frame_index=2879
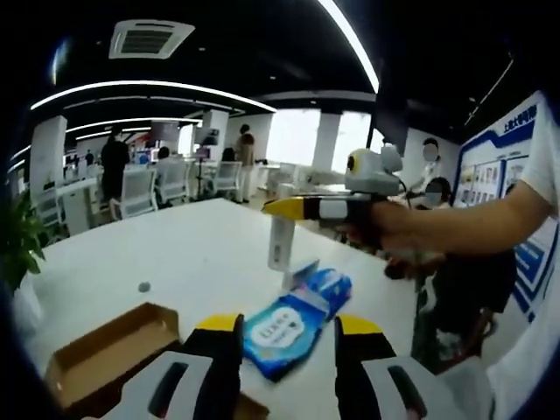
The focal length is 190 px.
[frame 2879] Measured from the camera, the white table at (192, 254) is 54 cm away.
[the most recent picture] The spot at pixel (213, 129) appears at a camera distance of 315 cm.
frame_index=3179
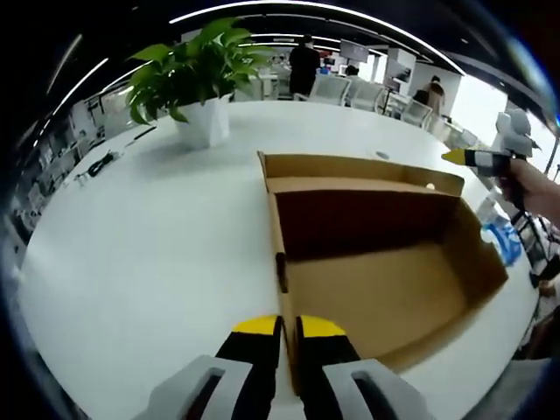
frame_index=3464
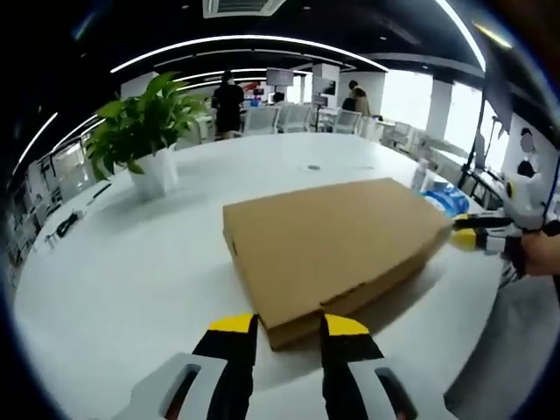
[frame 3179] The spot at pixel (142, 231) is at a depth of 23 cm.
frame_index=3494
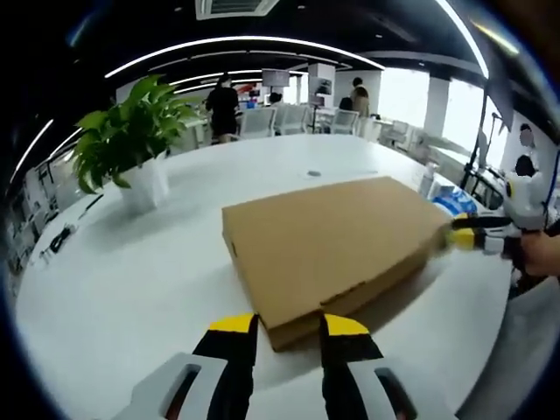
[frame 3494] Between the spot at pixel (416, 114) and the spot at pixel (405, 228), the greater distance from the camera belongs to the spot at pixel (416, 114).
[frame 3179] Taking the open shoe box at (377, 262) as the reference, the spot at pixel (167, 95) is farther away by 5 cm.
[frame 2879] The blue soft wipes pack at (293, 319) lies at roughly 33 cm from the camera.
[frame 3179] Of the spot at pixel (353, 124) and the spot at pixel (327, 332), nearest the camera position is the spot at pixel (327, 332).
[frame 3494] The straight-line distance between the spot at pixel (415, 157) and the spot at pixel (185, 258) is 513 cm.
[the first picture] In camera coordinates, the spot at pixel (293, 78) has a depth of 291 cm.
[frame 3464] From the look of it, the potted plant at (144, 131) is 29 cm from the camera.
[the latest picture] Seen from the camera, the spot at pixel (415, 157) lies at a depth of 367 cm.
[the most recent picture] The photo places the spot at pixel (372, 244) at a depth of 17 cm.
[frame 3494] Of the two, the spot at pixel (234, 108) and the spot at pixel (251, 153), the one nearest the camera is the spot at pixel (251, 153).
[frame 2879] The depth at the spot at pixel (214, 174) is 307 cm.
